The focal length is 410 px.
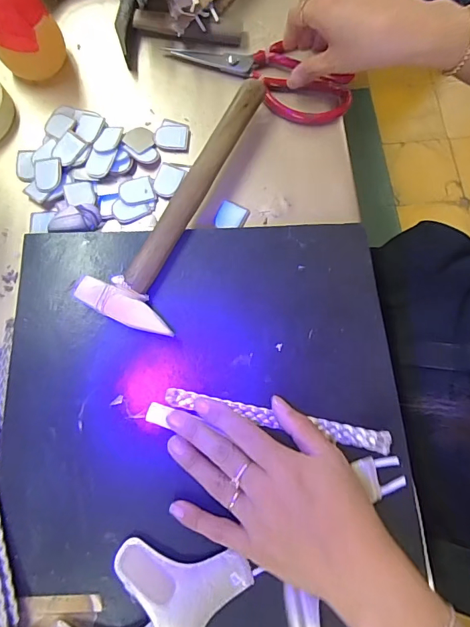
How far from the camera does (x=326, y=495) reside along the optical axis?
0.285m

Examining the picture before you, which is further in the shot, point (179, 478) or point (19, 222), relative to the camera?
point (19, 222)

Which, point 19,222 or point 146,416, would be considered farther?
point 19,222

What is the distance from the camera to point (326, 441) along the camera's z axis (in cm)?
31.0

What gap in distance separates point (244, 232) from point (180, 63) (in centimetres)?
20.9

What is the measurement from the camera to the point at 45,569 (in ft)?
1.005

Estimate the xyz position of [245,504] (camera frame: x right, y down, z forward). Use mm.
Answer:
(6, 126, 296)

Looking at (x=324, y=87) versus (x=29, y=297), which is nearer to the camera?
(x=29, y=297)

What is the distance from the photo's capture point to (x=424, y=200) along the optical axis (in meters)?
1.154

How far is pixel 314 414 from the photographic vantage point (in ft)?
1.081

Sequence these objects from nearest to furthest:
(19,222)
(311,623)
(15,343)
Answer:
(311,623) → (15,343) → (19,222)

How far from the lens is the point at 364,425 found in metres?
0.324

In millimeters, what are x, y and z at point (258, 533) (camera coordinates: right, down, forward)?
(15, 140, 290)

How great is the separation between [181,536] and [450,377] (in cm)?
24.8

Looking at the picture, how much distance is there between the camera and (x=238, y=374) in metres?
0.334

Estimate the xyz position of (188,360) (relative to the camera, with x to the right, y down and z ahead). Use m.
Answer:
(-0.038, 0.036, 0.337)

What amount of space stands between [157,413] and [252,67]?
1.129 feet

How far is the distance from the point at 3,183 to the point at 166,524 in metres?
0.332

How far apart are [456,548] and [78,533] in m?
0.310

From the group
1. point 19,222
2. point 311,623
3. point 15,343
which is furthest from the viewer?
point 19,222

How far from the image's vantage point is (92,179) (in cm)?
36.8

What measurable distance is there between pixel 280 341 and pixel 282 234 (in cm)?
9.3

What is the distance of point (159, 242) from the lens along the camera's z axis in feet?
1.086
